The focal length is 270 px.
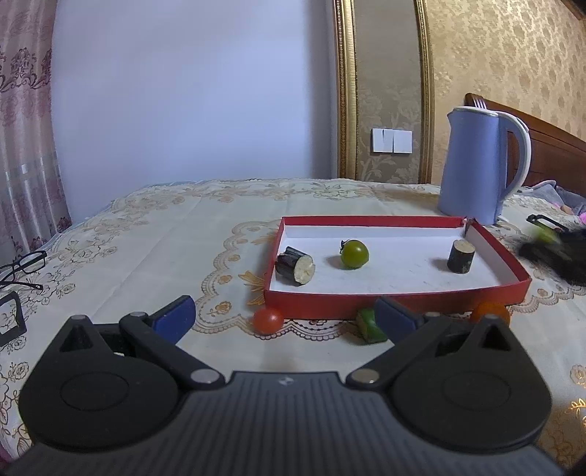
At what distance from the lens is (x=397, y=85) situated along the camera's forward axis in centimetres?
86.4

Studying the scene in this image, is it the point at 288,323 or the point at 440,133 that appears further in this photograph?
the point at 440,133

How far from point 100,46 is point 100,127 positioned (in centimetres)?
37.1

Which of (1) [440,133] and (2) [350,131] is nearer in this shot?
(2) [350,131]

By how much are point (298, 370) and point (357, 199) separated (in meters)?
0.451

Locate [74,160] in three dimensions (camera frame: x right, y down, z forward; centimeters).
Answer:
(-93.3, -31.9, 90.8)

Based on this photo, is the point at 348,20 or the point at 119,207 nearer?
the point at 119,207

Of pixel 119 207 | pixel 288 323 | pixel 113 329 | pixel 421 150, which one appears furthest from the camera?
pixel 421 150

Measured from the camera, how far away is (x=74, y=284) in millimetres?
304

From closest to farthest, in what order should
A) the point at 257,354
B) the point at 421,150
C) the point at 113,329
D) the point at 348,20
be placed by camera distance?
the point at 113,329 < the point at 257,354 < the point at 348,20 < the point at 421,150

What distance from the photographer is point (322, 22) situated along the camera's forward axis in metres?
0.820

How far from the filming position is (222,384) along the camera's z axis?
61mm

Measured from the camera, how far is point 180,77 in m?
0.860

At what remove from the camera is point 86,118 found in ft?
2.787

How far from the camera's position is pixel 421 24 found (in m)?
0.755

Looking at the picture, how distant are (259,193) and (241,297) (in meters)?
0.391

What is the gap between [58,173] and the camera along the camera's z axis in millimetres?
904

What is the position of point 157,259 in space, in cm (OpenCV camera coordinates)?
(-19.0, 4.0, 37.2)

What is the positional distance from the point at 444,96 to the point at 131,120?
1300 millimetres

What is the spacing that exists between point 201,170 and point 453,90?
3.715 feet

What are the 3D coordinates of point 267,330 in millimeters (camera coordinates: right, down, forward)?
(-17, 87, 233)

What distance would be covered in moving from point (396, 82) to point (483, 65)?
23.19 inches

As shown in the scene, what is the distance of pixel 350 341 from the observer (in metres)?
0.228
